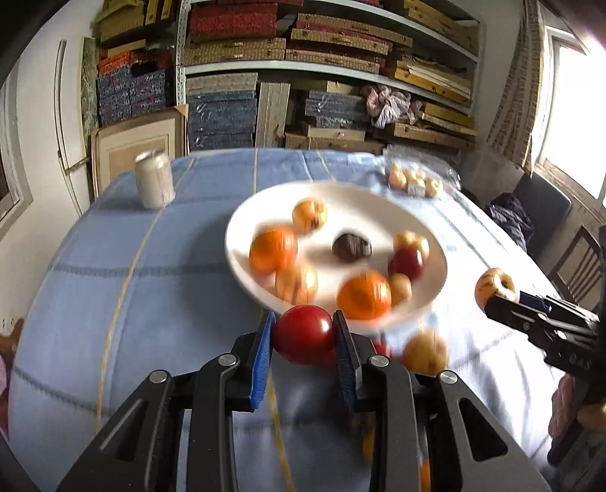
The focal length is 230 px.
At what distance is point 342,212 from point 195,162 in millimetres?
382

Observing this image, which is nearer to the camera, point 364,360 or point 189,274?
point 364,360

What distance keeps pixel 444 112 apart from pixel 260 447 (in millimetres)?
1721

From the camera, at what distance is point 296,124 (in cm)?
126.1

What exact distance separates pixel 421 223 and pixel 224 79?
1244 millimetres

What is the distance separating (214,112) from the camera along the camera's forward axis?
1027 mm

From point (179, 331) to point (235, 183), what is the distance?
0.303 metres

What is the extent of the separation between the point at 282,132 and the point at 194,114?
52.6 cm

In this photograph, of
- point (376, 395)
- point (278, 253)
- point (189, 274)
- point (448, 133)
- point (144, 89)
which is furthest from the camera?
point (448, 133)

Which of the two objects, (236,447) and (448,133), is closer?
(236,447)

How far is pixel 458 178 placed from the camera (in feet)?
1.328

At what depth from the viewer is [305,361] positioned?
0.352 feet

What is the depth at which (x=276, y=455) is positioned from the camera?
11.8cm

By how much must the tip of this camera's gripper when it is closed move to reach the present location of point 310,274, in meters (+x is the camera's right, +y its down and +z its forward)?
(0.006, -0.020, 0.070)

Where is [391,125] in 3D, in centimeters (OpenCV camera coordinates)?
(50.2, -75.7, 110.9)

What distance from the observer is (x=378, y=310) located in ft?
0.577

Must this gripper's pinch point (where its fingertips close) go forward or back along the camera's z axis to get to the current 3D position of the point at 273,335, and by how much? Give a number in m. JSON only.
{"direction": "back", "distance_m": 0.020}

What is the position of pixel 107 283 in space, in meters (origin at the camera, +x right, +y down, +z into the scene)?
(-0.232, 0.031, 0.201)

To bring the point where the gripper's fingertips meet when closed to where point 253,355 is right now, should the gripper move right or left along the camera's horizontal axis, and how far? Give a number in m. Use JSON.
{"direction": "left", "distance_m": 0.020}

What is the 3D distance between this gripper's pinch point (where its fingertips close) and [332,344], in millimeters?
27

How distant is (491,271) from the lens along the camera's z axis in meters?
0.146

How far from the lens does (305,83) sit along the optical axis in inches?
41.83

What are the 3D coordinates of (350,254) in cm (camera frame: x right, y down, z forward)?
(5.0, -0.3, 24.7)

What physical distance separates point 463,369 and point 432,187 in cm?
39.6

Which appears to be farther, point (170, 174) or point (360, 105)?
point (360, 105)

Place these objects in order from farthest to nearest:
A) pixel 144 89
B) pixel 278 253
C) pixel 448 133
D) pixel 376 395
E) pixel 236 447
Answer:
pixel 448 133 > pixel 144 89 > pixel 278 253 > pixel 236 447 > pixel 376 395

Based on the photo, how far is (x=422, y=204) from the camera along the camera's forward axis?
42.4cm
